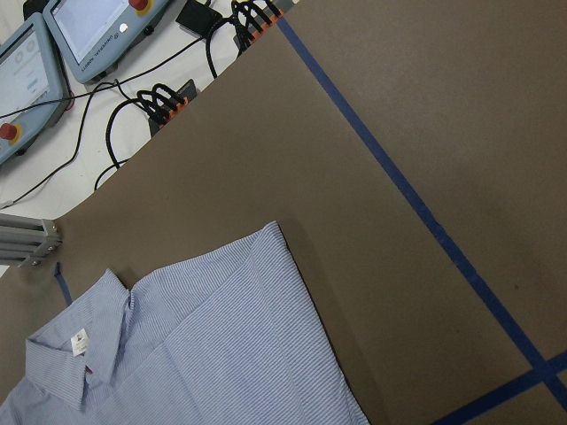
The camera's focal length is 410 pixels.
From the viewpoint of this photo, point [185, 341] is 0.42 m away.
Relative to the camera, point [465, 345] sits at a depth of 0.32 m.
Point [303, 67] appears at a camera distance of 0.42 m.
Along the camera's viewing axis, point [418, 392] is 0.32 m out.
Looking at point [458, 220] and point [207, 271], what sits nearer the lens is point [458, 220].
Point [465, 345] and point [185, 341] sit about 0.26 m from each other.
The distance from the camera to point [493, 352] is 0.31 m.
